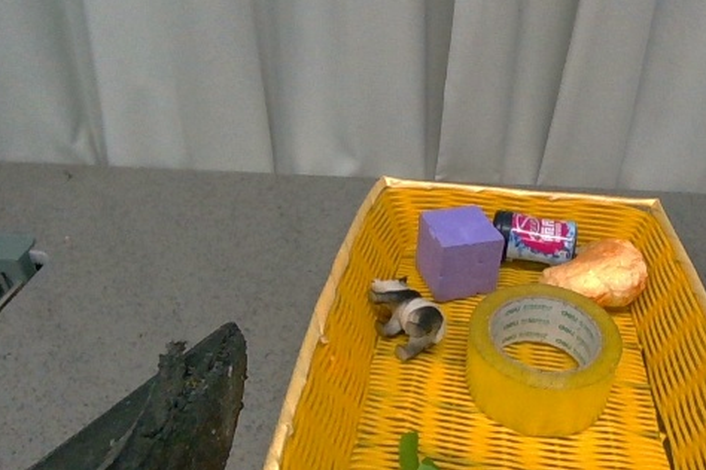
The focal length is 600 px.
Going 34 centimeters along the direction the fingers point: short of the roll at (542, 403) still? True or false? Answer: false
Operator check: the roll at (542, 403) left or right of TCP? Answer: right
